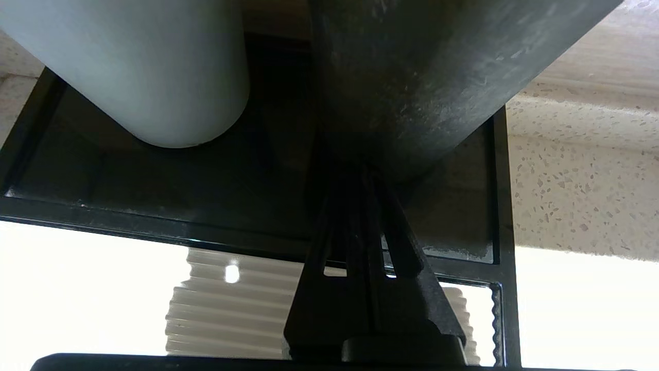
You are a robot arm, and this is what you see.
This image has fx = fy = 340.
**Question:** Checking: how far is the point at <304, 221> from my camera right now? Use metres. Just the number.
**Answer:** 0.142

**Question:** How far is the point at <534, 119> away from the point at <549, 176>? Use metres. Just the number.
**Answer:** 0.042

**Question:** What's the depth of the point at <518, 195> in this frame? Use metres. Just the number.
**Answer:** 0.225

**Question:** Tell me how far into the scene the point at <44, 97> sits, measured from the camera. Use metres. Just the number.
**Answer:** 0.149

**Question:** distance the point at <518, 195> and the point at <436, 174>
Use metres. Just the number.
**Answer:** 0.103

**Question:** For my depth test, please say which of the point at <534, 119> and the point at <436, 174> is the farther object.
**Answer:** point at <534, 119>

**Question:** i need the depth for the point at <549, 176>
Use metres. Just the number.
**Answer:** 0.231

**Question:** How far would I have to move to get from the point at <44, 97> to the point at <225, 95> in a straight line? Use metres. Just the number.
**Answer:** 0.088

